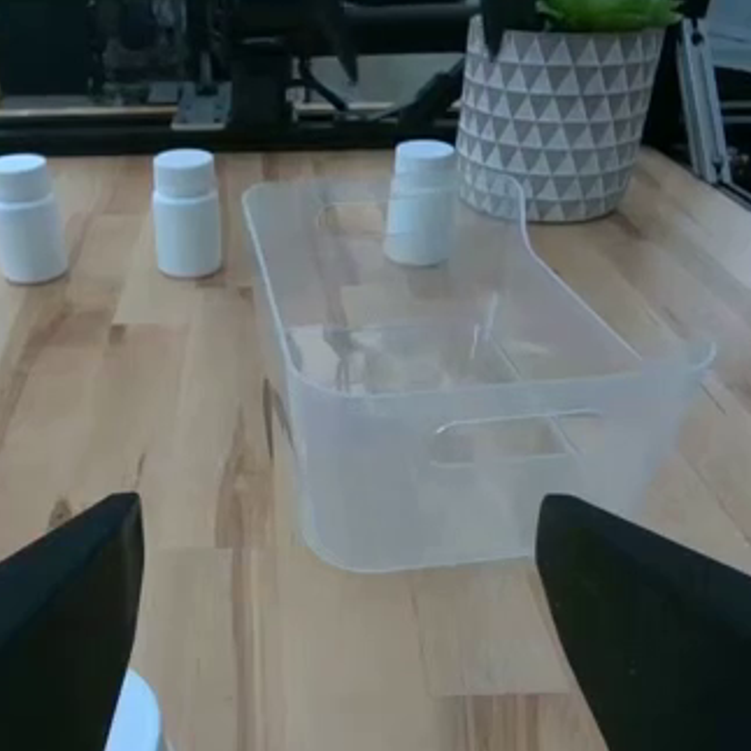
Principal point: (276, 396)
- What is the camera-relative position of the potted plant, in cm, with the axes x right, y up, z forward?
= (22.3, 28.3, 57.5)
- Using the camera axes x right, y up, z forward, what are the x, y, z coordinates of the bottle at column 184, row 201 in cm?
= (-5.7, 12.2, 47.2)
